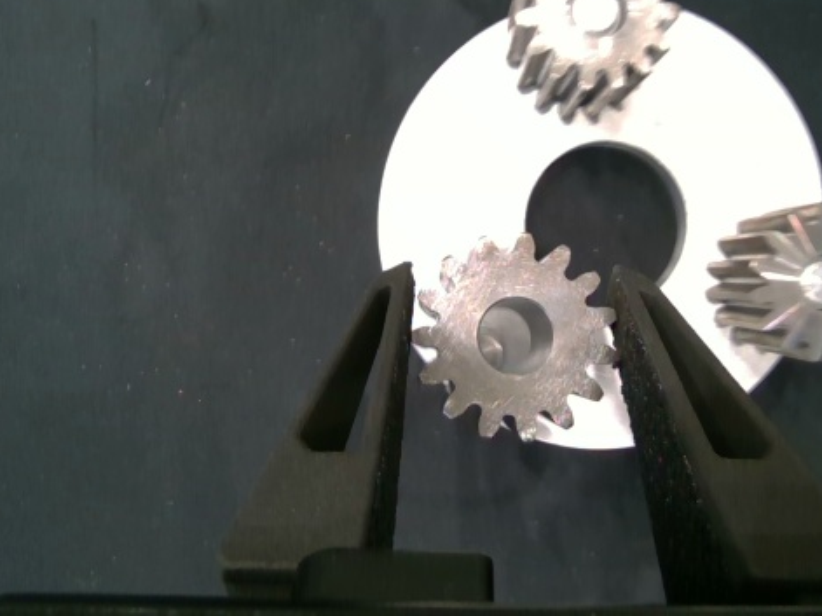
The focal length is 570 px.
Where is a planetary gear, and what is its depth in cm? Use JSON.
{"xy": [589, 47], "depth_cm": 14.7}
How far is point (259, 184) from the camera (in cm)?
17.8
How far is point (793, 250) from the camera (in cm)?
15.7
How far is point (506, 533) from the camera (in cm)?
18.7
